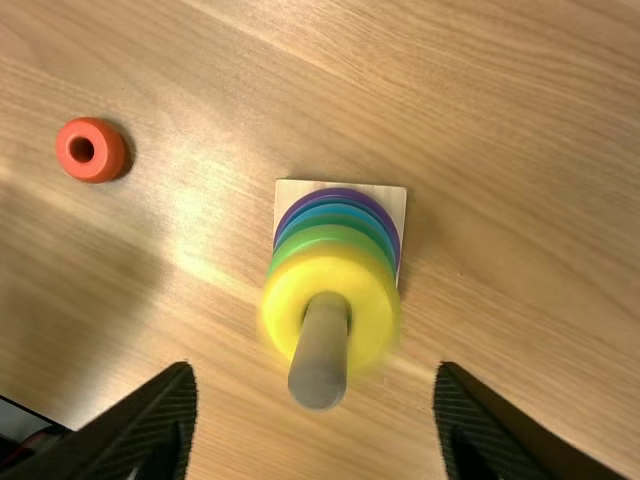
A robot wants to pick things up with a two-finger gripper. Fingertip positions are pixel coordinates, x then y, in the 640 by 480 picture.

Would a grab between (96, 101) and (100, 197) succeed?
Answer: Yes

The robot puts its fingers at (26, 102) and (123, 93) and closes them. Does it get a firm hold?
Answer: No

